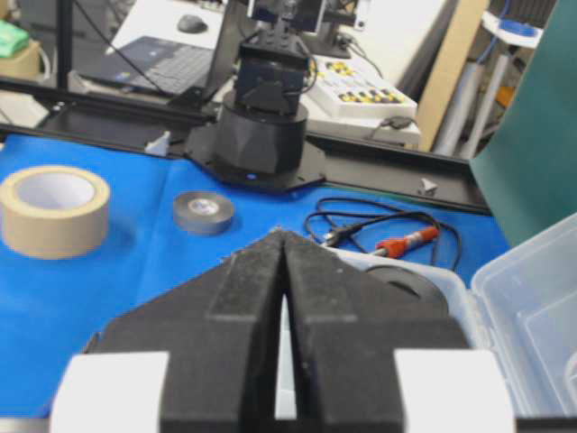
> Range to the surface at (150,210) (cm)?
67.2 centimetres
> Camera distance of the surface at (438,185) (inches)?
34.6 inches
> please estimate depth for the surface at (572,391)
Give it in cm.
48.5 centimetres
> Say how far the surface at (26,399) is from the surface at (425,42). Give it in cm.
163.9 centimetres
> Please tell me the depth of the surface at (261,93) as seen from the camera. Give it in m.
0.716 metres
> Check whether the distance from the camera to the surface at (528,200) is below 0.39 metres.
no
